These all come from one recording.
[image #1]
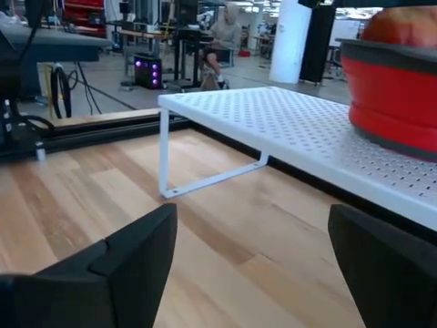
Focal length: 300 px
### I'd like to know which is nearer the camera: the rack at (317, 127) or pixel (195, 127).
The rack at (317, 127)

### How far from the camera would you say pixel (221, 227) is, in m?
0.354 meters

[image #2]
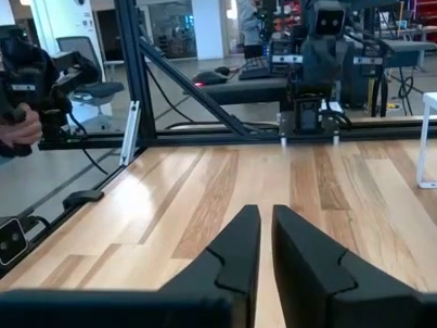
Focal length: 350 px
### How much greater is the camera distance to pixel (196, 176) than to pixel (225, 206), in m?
0.114 meters

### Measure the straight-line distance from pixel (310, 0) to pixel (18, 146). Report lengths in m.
0.522 meters

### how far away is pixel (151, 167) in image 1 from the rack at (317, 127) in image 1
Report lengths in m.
0.285 meters

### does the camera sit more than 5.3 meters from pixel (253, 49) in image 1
No

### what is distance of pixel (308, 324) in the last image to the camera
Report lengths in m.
0.071 meters

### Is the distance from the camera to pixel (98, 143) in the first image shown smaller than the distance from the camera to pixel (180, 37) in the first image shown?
Yes

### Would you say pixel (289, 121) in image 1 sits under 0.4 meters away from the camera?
Yes

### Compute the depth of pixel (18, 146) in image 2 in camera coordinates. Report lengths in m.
0.562 meters

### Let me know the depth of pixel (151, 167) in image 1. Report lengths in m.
0.482 meters

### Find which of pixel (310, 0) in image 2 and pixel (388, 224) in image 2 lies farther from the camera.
Pixel (310, 0) in image 2

